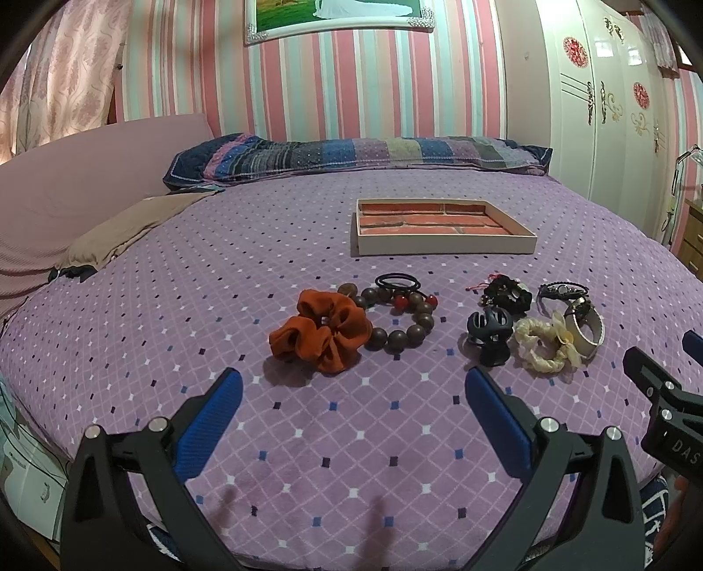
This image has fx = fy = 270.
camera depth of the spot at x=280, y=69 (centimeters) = 141
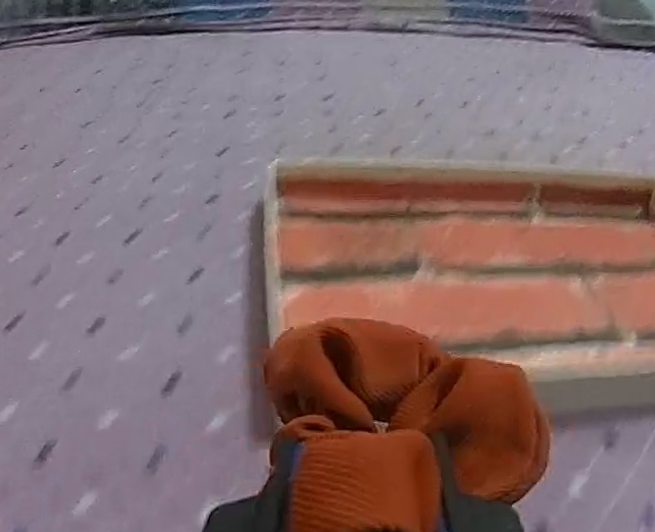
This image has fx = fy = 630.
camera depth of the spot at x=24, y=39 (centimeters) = 101
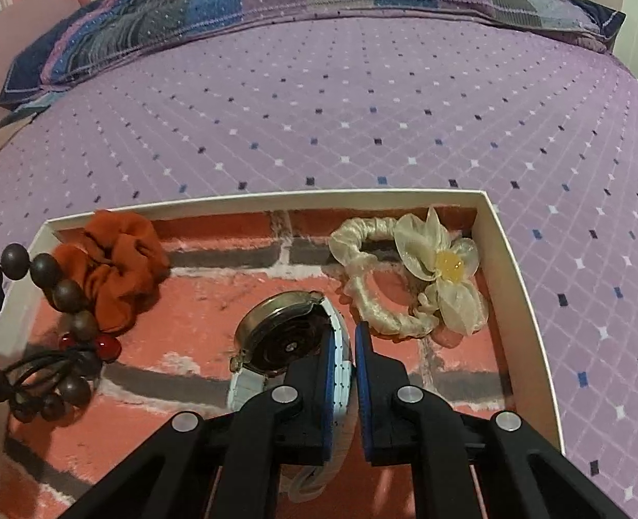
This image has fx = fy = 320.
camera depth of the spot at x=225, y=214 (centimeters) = 19
